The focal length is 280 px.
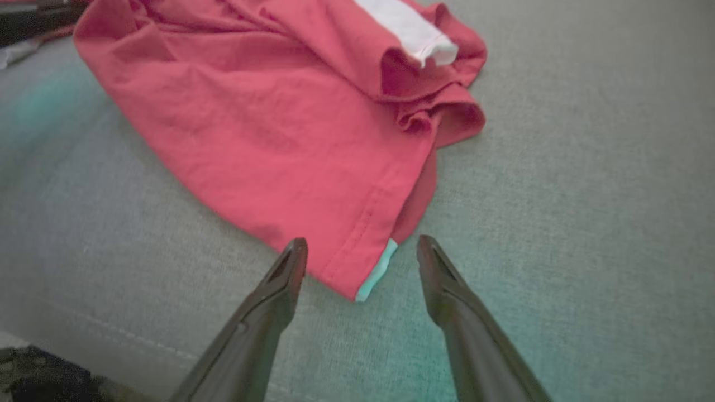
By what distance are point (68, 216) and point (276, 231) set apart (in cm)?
14.0

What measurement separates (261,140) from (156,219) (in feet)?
0.249

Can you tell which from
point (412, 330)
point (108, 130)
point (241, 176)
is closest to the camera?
point (412, 330)

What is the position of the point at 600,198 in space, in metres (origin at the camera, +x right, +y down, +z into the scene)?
(0.129, -0.013, 0.143)

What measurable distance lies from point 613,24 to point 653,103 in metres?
0.102

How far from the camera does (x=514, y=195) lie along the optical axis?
146 mm

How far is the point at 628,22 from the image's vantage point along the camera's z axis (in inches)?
8.87

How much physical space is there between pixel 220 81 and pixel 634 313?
25.1 centimetres

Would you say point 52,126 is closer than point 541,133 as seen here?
No

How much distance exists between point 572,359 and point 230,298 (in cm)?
15.7

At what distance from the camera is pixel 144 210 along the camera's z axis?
0.159 m

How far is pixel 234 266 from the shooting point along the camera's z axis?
0.142 m

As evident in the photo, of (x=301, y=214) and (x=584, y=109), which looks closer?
(x=301, y=214)

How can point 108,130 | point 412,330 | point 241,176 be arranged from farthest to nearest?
point 108,130, point 241,176, point 412,330

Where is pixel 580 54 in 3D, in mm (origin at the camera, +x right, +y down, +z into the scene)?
(169, -128, 200)

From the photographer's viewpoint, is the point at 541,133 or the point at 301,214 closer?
the point at 301,214

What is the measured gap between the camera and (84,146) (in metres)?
0.184

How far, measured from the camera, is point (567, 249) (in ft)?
0.433

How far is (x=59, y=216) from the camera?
6.40 inches

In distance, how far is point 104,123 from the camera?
0.631 ft

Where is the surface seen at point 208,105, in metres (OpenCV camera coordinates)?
(-0.092, -0.072, 0.166)

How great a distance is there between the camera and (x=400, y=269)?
134mm

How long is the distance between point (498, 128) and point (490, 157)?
2.4 cm
